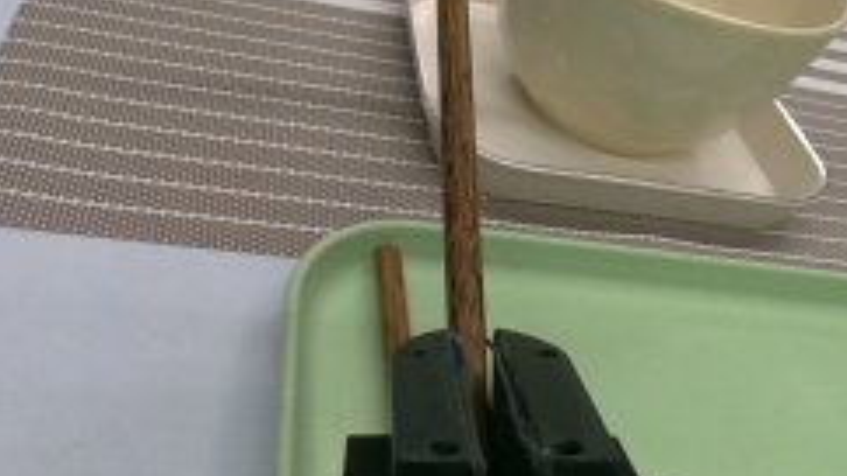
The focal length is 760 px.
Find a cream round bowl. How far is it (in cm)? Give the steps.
Location: (666, 29)
Edge pixels: (505, 43), (824, 43)
Span in pixels = 824 − 505 = 319 px
Actual span ≈ 9.8 cm
Depth = focal length × actual span ÷ span in pixels = 760 × 9.8 ÷ 319 = 23.3 cm
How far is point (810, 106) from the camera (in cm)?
34.8
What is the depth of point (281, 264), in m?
0.209
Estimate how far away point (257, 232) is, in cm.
21.4
